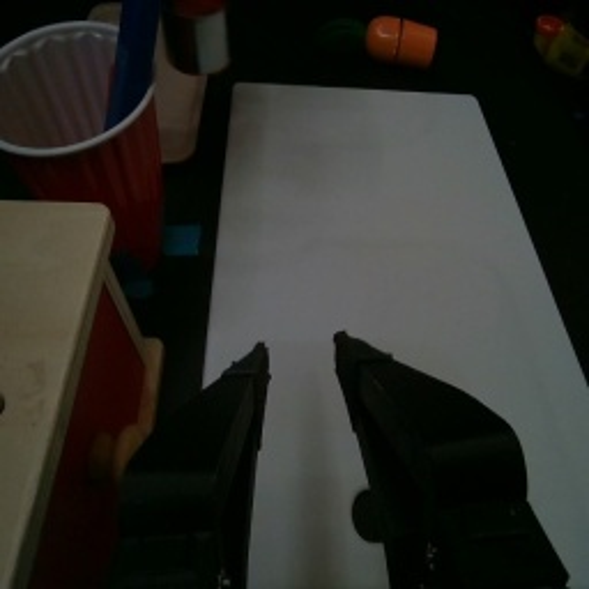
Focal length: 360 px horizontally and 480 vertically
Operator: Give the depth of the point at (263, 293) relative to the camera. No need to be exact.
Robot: By my estimate, the point at (263, 293) is 28 cm from the camera.
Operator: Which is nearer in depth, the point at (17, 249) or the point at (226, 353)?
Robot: From the camera's viewpoint, the closer of the point at (17, 249) and the point at (226, 353) is the point at (17, 249).
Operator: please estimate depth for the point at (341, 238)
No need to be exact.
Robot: The point at (341, 238) appears at a camera distance of 31 cm.
